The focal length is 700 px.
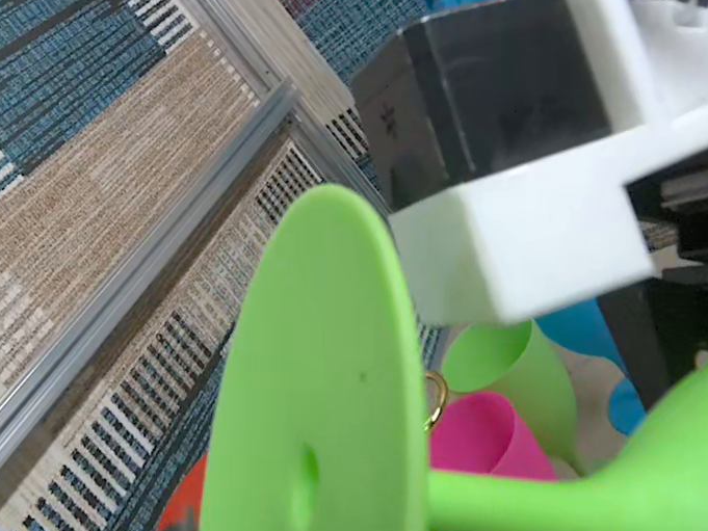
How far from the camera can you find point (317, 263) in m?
0.10

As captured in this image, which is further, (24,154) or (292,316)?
(24,154)

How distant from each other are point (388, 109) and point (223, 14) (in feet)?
2.66

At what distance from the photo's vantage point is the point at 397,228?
116 mm

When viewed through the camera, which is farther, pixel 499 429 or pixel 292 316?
pixel 499 429

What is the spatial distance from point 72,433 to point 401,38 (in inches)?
23.08

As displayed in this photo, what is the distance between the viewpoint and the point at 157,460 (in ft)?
2.16

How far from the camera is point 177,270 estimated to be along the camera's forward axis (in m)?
0.73

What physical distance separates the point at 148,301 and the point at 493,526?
2.078 ft

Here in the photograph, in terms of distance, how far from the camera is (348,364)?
0.09m

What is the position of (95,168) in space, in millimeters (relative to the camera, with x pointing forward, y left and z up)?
(684, 266, 93)

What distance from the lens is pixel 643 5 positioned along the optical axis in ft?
0.43

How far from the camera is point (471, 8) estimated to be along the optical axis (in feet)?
0.34

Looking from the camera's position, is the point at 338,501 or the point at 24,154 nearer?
the point at 338,501

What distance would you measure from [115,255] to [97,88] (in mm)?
173

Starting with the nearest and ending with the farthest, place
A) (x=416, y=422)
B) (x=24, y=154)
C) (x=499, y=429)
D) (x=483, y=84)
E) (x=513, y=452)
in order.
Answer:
(x=416, y=422) < (x=483, y=84) < (x=513, y=452) < (x=499, y=429) < (x=24, y=154)

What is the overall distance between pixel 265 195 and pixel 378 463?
79.8 cm

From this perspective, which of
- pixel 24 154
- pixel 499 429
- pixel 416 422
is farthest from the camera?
pixel 24 154

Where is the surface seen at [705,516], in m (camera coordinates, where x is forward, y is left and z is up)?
(0.112, -0.050, -0.033)

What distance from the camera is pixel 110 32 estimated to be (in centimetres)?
74.2

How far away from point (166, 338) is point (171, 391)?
0.05m

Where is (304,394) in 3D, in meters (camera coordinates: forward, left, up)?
(0.097, 0.007, -0.016)

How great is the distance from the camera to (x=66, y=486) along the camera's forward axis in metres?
0.59
